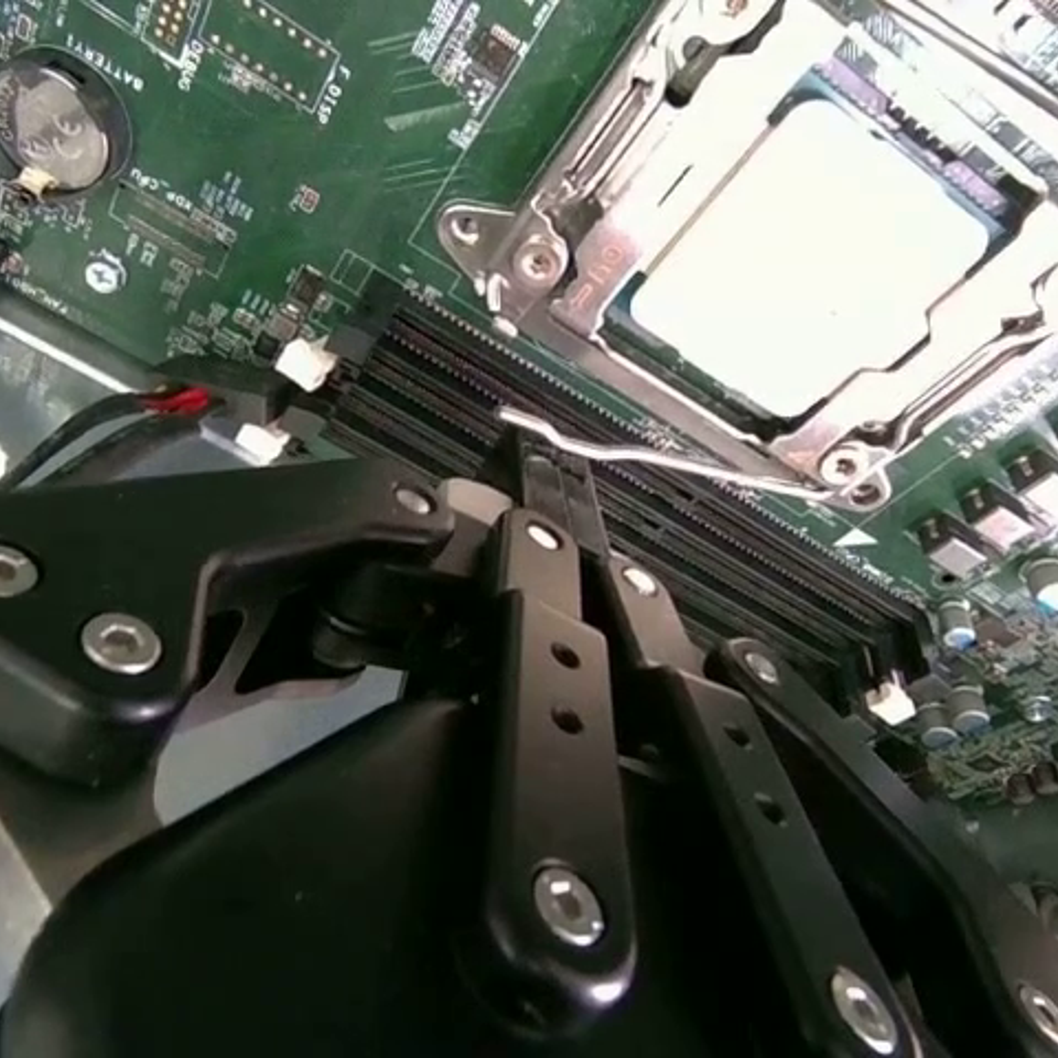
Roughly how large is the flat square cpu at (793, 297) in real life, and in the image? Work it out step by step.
Real size ≈ 4.3 cm
Edges: (723, 384), (906, 158)
Size in the image = √((906 - 723)² + (384 - 158)²) = 291 px
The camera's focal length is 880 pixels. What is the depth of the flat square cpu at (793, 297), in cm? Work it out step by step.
Distance = focal length × real size / size in the image = 880 × 4.3 / 291 = 13.0 cm
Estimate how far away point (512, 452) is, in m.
0.148
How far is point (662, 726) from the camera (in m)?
0.096
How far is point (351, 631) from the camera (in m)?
0.110
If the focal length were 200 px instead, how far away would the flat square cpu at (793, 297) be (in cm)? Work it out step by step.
Distance = focal length × real size / size in the image = 200 × 4.3 / 291 = 3.0 cm
